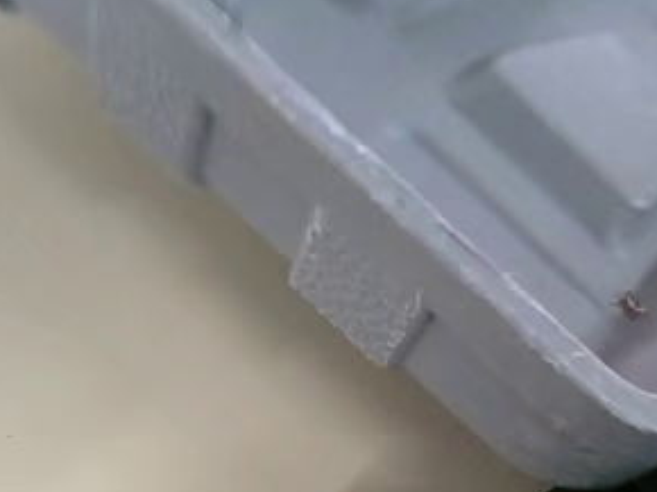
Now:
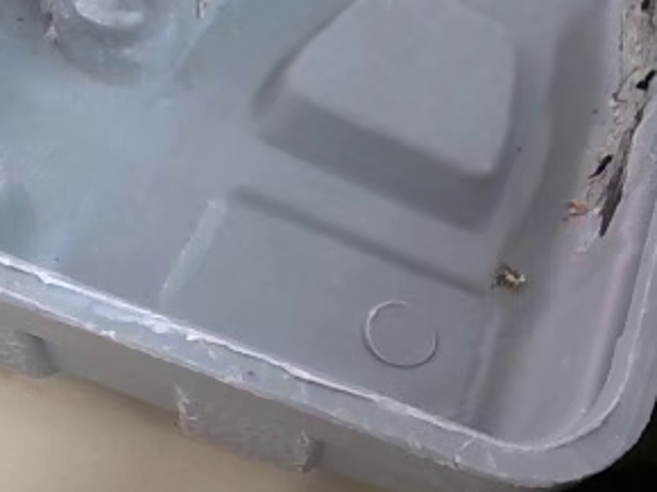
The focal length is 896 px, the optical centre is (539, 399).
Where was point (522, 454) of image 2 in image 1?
moved
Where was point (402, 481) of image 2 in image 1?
moved
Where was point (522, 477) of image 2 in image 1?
moved
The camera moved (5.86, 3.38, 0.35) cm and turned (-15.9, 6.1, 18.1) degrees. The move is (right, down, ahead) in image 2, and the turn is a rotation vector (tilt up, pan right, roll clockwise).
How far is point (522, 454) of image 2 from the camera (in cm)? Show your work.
Match in image 1: it moved, so can't triangulate
Estimated depth ≈ 7.3 cm
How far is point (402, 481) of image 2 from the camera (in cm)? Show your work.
Match in image 1: it moved, so can't triangulate
Estimated depth ≈ 8.0 cm
